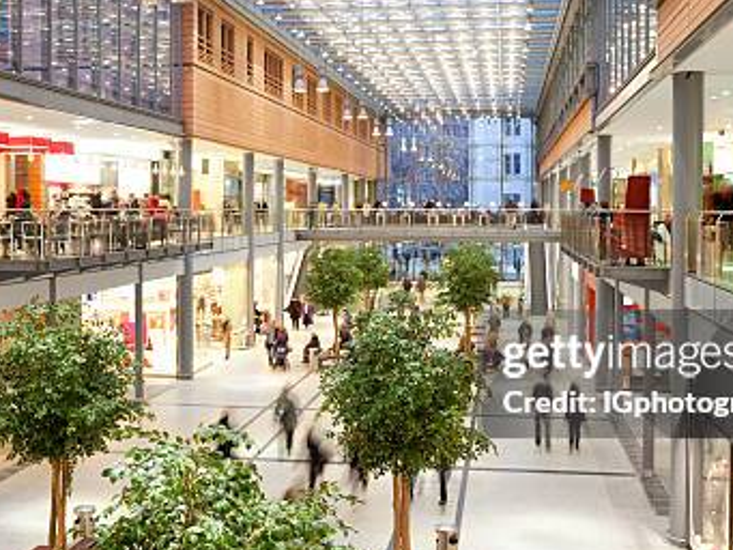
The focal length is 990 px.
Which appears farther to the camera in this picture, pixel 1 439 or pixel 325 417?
pixel 325 417

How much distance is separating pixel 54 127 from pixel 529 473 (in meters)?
14.4

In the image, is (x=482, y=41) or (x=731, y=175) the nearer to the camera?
(x=731, y=175)

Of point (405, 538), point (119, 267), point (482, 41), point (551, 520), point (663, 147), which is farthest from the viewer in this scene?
point (482, 41)

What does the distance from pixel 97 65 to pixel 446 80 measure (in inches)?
1109

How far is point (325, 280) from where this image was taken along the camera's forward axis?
28.2 metres

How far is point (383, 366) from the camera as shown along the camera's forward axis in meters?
10.3

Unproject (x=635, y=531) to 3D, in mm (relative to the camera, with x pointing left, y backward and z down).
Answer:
(-3663, -13727, 3494)

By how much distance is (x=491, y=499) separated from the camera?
15.4m

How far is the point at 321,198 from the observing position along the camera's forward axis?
56712mm

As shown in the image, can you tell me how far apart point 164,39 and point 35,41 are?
7.26 m

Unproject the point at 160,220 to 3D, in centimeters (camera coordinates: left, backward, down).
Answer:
(476, -2279, -127)

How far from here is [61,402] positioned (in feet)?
34.7

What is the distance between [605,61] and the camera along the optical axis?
22.1 metres

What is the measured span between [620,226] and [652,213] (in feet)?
4.76

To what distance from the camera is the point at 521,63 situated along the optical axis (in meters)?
42.1

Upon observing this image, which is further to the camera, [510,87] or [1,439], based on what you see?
[510,87]

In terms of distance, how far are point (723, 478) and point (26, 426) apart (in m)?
7.75

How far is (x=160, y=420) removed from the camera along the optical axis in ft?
67.2

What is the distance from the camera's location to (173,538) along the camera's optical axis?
3899 mm

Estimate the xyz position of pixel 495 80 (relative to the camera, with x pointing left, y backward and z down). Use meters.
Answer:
(-6.27, -47.81, -9.46)

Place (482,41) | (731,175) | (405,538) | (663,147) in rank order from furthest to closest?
(482,41) → (663,147) → (731,175) → (405,538)

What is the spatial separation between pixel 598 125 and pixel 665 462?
1033cm
